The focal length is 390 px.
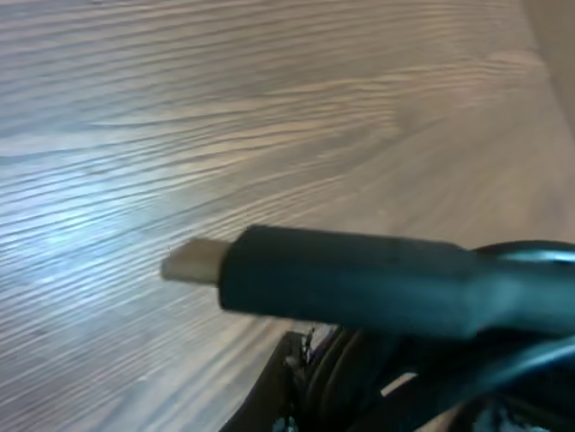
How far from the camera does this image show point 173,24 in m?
0.308

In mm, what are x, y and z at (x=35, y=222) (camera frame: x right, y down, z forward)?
(-143, 4, 234)

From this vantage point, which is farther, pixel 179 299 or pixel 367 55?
pixel 367 55

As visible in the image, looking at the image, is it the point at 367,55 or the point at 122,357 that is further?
the point at 367,55

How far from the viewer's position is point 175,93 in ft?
0.976

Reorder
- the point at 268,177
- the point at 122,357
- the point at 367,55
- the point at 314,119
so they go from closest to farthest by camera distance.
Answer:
the point at 122,357
the point at 268,177
the point at 314,119
the point at 367,55

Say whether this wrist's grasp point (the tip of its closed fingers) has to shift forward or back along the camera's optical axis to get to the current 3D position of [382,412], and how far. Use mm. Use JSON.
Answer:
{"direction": "back", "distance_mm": 37}

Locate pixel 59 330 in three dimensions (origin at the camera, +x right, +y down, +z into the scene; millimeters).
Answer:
(-127, 64, 230)

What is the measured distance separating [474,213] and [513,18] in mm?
462

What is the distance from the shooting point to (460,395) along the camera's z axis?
6.2 cm

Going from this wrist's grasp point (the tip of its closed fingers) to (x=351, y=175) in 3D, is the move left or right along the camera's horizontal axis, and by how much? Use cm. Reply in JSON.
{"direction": "right", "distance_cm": 5.5}

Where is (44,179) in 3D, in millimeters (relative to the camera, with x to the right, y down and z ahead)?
(-141, -21, 241)

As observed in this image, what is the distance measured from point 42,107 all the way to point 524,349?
0.915ft

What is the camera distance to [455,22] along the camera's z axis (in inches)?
22.14

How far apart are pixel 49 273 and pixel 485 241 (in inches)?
18.40

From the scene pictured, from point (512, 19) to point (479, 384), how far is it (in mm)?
843

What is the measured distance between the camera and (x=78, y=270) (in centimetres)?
24.1

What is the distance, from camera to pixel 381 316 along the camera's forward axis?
0.185ft

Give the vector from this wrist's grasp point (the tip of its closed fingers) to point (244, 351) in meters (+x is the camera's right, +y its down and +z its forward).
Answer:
(-0.038, 0.063, 0.189)

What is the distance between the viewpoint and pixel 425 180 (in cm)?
44.1

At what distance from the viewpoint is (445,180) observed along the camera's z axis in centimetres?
46.2

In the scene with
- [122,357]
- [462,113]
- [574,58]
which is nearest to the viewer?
[122,357]

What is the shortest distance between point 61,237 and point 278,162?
166 mm

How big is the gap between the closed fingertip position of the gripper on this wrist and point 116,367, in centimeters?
19.0

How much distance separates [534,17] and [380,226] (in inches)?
26.40

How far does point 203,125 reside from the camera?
0.304 metres

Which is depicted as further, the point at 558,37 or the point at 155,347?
the point at 558,37
